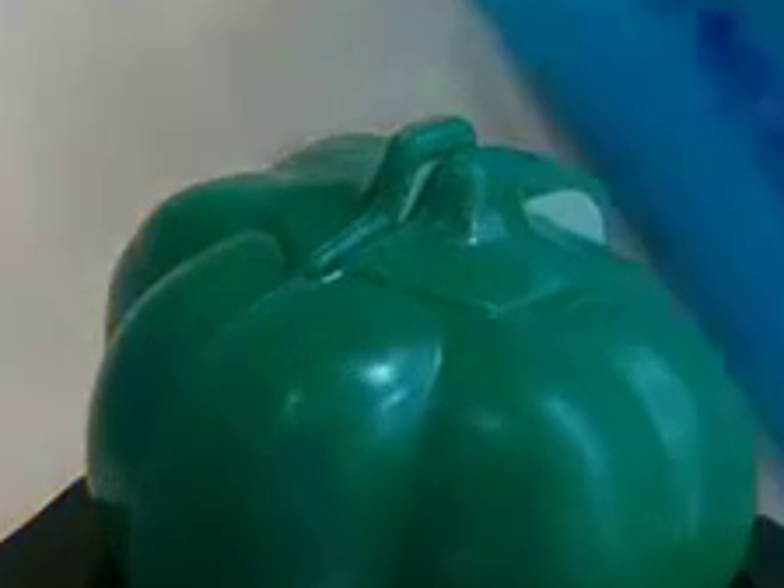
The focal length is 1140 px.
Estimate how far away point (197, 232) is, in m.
0.08
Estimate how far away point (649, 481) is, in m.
0.07
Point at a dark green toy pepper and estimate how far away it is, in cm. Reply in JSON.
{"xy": [407, 498], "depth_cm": 6.7}
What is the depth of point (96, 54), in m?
0.22
